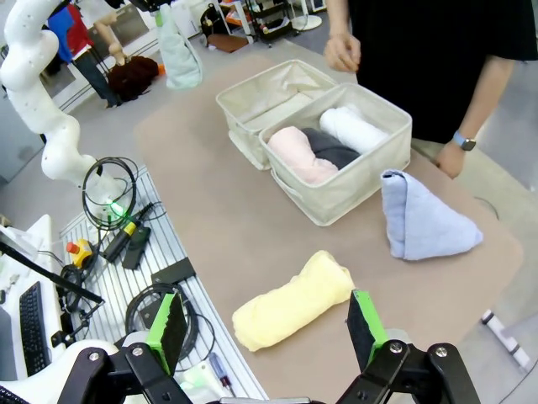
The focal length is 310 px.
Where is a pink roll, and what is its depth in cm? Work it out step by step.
Position in the image: (294, 151)
Edge pixels: (289, 168), (310, 147)
Span in the image = sqrt((310 - 289)**2 + (168 - 147)**2) = 30 px
True span ~ 6.6 cm
Depth = focal length * true span / span in the image = 310 * 6.6 / 30 = 68.2 cm
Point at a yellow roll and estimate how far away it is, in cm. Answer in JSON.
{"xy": [294, 296], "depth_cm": 50.7}
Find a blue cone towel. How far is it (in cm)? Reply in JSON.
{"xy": [424, 222], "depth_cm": 48.2}
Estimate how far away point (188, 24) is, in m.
3.561
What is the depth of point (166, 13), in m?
0.516
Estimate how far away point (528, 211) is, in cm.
134.5
